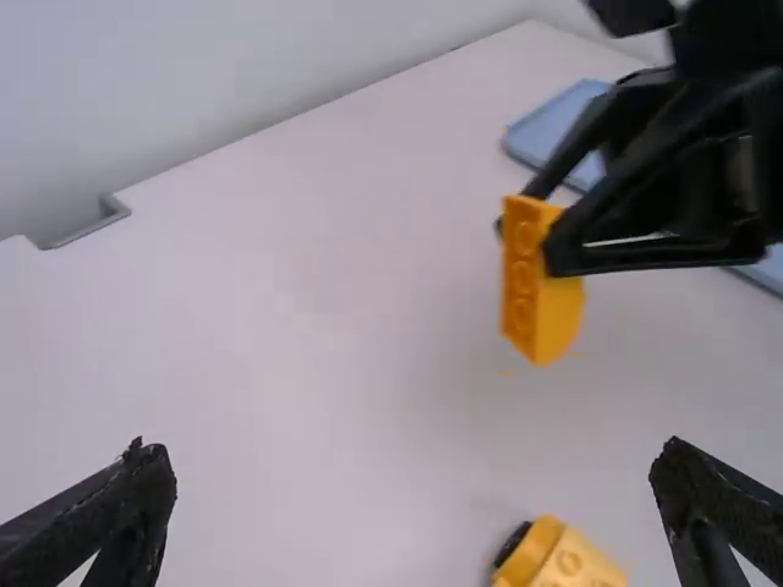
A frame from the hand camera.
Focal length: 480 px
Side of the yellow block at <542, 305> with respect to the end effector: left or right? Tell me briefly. Right!
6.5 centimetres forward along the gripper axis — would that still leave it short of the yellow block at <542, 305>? Yes
